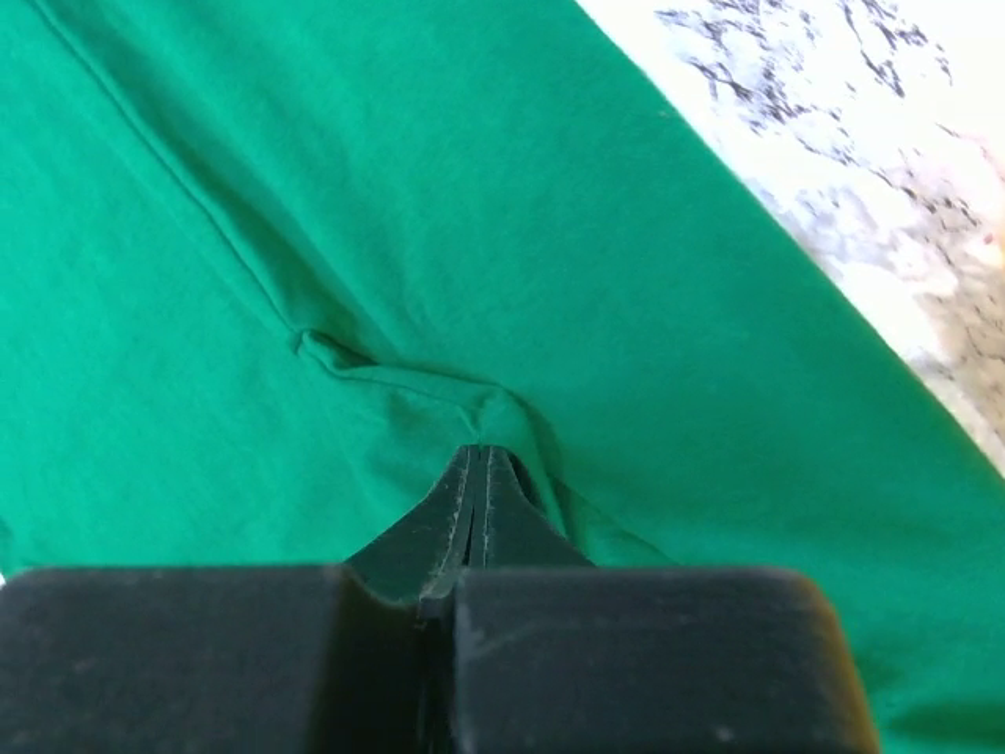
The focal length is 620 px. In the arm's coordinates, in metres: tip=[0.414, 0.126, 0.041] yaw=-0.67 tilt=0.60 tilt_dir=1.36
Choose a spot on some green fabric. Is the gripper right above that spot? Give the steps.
Green fabric: at (325, 244)
Where the gripper would land: (494, 444)
Gap right in the picture ≈ -0.046 m
Gap up in the picture ≈ 0.049 m
Picture right, in the arm's axes = (cos(yaw), sin(yaw)) = (cos(-0.67), sin(-0.67)) = (0.784, -0.621)
Picture up, in the arm's axes = (-sin(yaw), cos(yaw)) = (0.621, 0.784)
Move = gap right × picture right + gap up × picture up = -0.046 × (0.784, -0.621) + 0.049 × (0.621, 0.784) = (-0.006, 0.067) m
Goal = tip + move = (0.414, 0.126) + (-0.006, 0.067) = (0.408, 0.193) m
Distance to move = √((-0.006)² + 0.067²) = 0.067 m
Lined up (within 0.02 m)? 0.067 ≥ 0.02, so no
